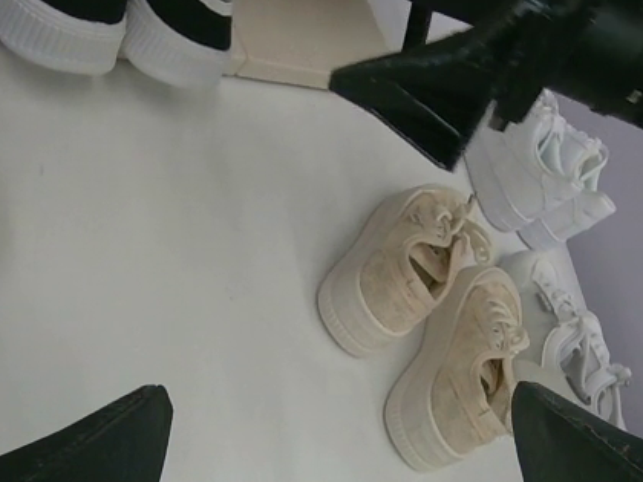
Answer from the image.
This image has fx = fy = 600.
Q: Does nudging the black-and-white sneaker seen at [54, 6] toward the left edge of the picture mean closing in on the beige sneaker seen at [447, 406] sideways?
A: no
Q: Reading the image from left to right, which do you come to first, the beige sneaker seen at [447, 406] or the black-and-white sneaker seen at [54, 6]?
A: the black-and-white sneaker
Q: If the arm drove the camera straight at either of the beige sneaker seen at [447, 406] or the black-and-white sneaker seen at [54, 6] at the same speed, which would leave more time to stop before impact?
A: the beige sneaker
